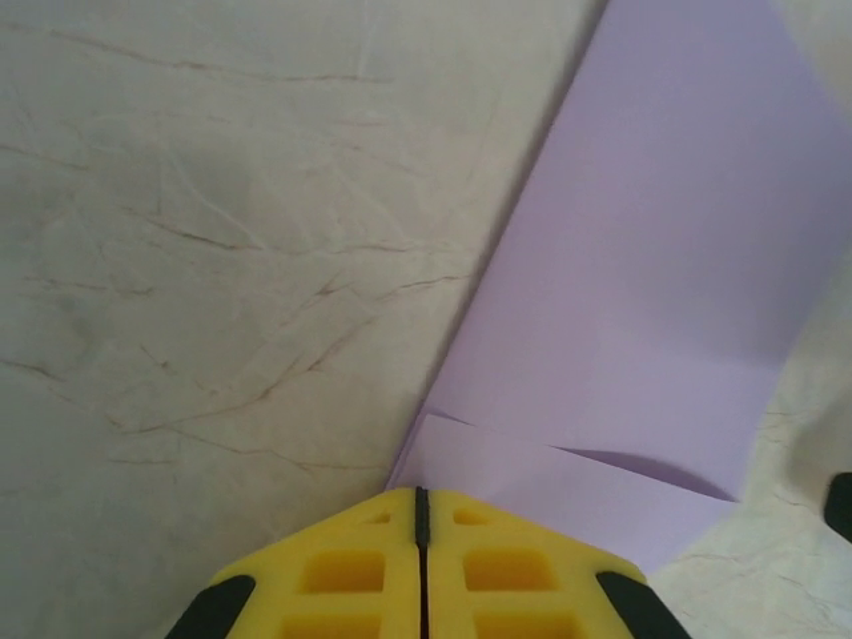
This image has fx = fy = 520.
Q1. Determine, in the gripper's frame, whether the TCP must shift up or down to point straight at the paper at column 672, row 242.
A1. Up

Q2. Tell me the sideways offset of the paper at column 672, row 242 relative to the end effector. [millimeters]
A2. Right by 57 mm

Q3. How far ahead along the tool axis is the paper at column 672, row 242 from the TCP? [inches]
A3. Approx. 1.8 in

